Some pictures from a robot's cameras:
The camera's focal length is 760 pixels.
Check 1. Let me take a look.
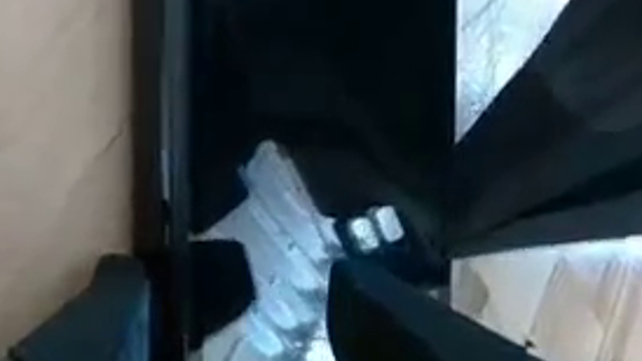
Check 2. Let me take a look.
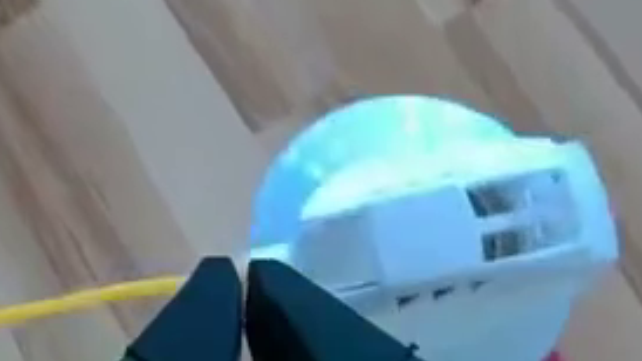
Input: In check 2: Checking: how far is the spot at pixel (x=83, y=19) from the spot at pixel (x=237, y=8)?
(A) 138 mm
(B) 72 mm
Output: B
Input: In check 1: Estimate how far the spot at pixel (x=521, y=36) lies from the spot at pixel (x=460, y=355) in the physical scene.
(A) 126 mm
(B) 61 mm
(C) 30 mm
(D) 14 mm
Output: A
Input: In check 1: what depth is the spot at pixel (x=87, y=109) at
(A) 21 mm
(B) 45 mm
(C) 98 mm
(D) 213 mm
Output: C
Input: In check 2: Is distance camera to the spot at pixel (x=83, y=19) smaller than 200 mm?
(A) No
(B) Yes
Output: A
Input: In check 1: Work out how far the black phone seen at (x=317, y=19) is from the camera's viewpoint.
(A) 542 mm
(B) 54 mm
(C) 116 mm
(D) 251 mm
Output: C
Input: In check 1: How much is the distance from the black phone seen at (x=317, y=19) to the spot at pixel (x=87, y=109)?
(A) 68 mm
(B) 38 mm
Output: B
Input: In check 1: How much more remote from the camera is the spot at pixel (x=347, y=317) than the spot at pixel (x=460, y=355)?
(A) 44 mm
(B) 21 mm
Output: B
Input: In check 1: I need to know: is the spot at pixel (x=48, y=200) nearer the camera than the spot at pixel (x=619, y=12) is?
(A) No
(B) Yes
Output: B
